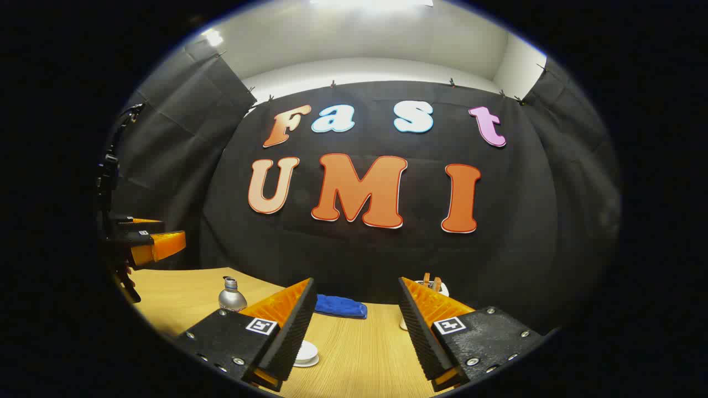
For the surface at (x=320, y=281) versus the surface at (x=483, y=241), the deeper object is the surface at (x=320, y=281).
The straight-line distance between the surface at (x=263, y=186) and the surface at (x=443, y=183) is 841 mm.
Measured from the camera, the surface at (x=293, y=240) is 714 mm away.
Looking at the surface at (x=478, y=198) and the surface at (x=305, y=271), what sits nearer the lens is the surface at (x=478, y=198).
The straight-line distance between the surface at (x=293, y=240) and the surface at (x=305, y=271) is 162 mm.
